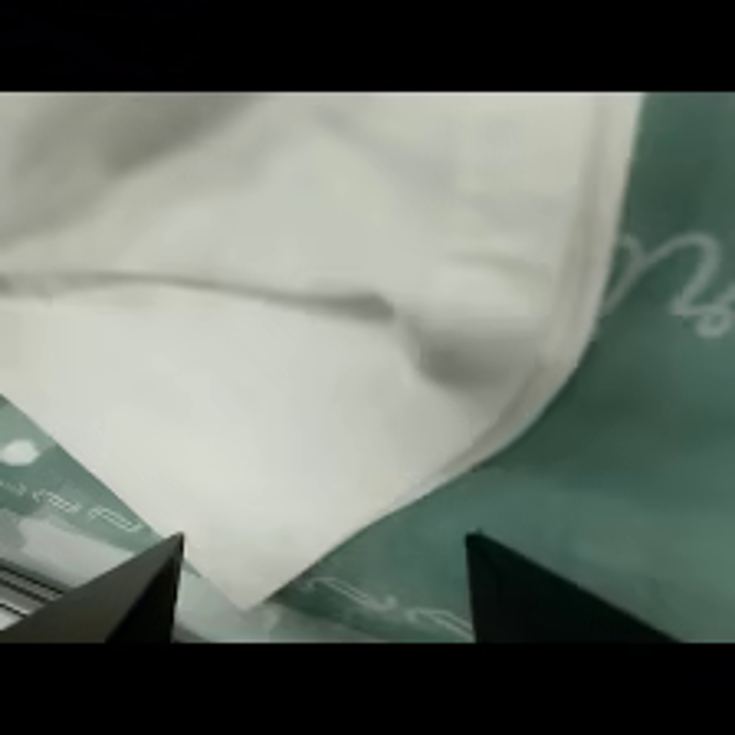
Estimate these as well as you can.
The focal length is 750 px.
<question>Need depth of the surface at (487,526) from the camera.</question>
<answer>20.8 cm</answer>
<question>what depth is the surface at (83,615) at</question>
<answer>14.2 cm</answer>
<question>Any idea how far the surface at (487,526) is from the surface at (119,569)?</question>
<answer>9.9 cm</answer>
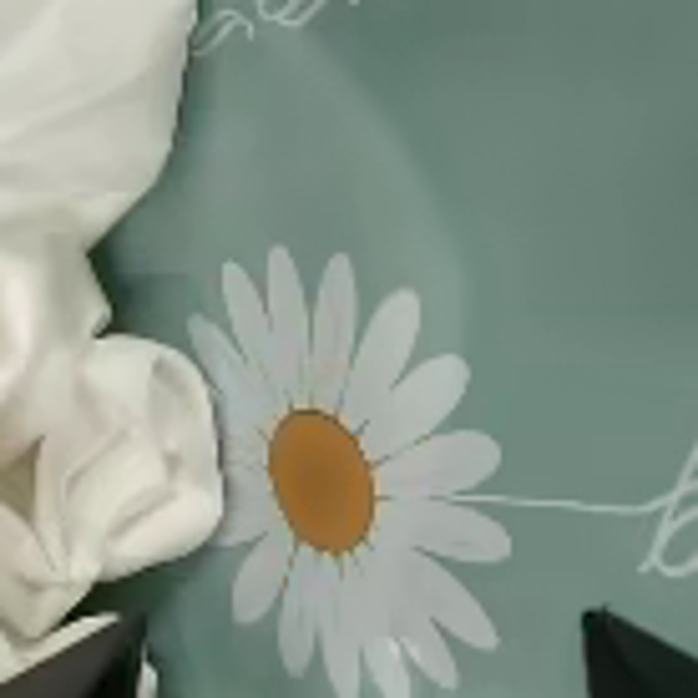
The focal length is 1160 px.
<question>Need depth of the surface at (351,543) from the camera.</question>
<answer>30.7 cm</answer>
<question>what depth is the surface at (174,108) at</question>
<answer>32.0 cm</answer>
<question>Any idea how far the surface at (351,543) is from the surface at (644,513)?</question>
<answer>9.1 cm</answer>
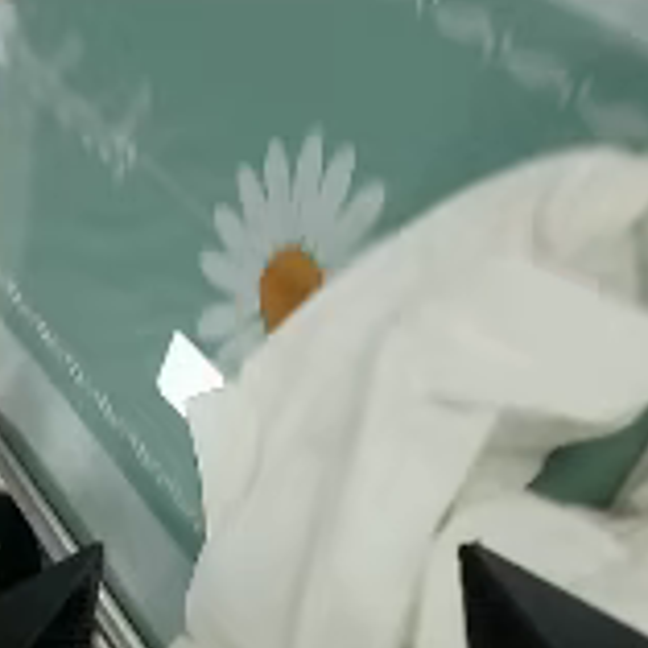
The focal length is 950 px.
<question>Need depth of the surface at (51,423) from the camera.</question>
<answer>53.5 cm</answer>
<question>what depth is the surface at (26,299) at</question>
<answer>55.1 cm</answer>
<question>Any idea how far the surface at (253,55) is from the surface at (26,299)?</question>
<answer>22.3 cm</answer>
